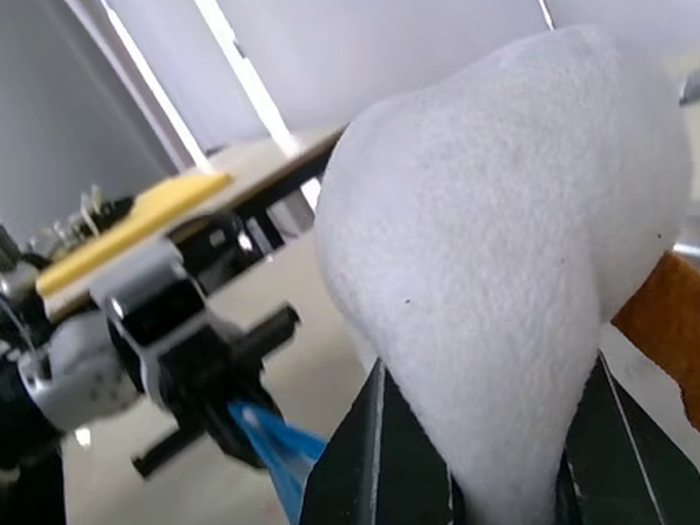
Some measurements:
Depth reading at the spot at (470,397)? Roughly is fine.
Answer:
6 cm
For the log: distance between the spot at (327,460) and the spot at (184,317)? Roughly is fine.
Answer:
30 cm
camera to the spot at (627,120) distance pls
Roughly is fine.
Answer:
7 cm
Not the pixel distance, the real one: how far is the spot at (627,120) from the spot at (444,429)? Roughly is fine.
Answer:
4 cm
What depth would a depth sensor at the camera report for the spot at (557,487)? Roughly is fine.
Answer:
6 cm
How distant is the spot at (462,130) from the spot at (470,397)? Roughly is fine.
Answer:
3 cm
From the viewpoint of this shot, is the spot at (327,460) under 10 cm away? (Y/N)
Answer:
Y
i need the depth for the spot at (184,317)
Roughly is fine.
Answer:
35 cm
